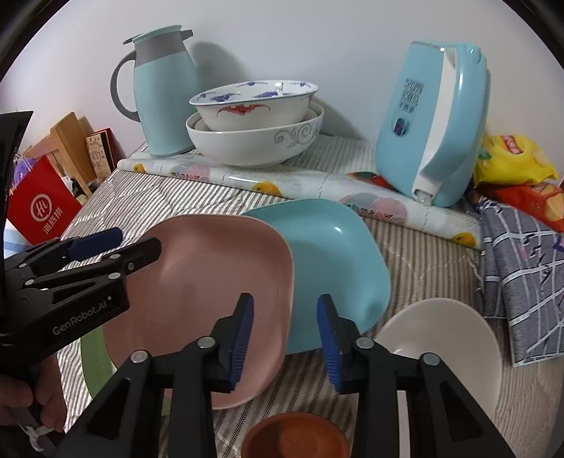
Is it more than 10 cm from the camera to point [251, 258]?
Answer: yes
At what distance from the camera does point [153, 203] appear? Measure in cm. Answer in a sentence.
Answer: It's roughly 29.2 cm from the lens.
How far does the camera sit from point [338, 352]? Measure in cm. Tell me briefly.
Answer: Around 7.0 cm.
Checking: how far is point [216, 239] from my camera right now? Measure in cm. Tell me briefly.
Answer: About 18.6 cm from the camera.
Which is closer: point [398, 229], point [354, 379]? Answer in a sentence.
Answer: Point [354, 379] is nearer.
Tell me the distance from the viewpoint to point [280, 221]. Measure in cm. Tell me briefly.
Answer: 23.3 cm, roughly.
